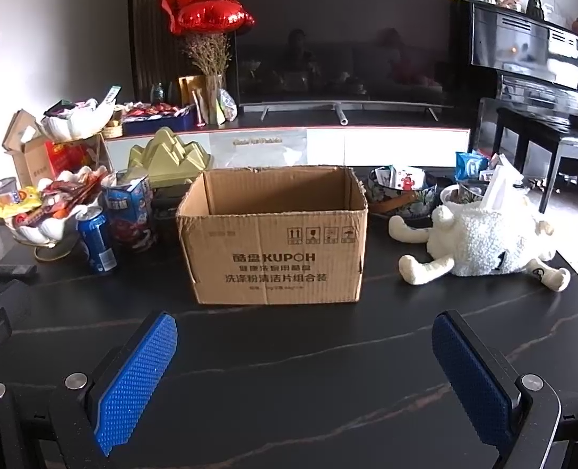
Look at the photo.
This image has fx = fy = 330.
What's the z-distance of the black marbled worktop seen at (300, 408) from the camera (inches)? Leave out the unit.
12.5
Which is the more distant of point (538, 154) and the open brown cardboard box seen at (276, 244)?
point (538, 154)
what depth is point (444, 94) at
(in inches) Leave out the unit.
63.3
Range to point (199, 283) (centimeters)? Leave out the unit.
43.7
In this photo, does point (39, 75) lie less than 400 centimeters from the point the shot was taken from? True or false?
True
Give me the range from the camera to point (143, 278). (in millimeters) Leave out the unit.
518
